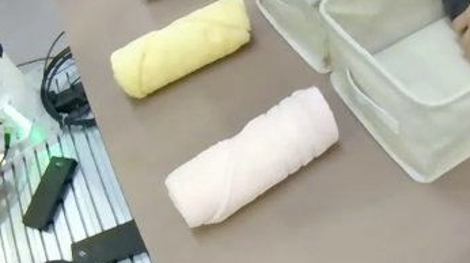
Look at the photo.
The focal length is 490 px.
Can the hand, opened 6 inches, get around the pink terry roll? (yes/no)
Yes.
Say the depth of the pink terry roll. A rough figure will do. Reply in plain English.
Estimated at 22 inches.
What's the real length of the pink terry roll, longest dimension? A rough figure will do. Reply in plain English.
Around 8 inches long.
